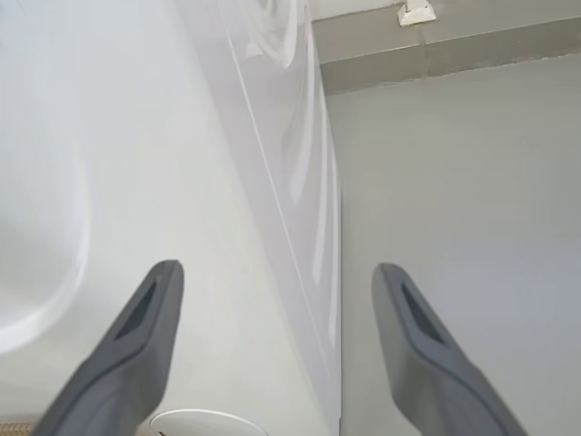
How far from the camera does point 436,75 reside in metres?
0.893

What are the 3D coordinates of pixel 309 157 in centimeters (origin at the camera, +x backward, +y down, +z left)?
(-43.5, -5.5, -1.8)

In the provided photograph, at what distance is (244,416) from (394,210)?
383mm

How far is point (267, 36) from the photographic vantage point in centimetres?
29.9

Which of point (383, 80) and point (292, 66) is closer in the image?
point (292, 66)

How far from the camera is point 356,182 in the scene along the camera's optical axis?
29.10 inches

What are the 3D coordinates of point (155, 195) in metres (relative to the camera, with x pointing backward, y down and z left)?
(-0.228, -0.011, 0.065)

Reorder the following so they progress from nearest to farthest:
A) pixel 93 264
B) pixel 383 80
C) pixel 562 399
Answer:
pixel 93 264, pixel 562 399, pixel 383 80

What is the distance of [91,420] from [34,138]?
0.684 feet

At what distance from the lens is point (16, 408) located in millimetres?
418

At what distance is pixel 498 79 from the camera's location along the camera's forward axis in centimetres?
84.6

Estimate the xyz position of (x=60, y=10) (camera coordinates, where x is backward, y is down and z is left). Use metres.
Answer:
(-0.169, -0.077, 0.085)

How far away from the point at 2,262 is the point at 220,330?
0.507 ft

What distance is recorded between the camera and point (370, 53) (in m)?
0.875

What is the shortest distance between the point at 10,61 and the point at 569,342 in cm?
52.8

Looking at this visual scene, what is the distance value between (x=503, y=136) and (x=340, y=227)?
0.300m

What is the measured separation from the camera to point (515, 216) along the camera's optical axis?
24.53 inches

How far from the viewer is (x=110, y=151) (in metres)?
0.213

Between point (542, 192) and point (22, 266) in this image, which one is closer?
point (22, 266)

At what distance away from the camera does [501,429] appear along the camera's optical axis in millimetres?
68

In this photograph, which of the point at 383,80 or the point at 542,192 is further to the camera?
the point at 383,80

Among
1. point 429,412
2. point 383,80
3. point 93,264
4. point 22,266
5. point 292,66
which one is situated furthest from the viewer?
point 383,80
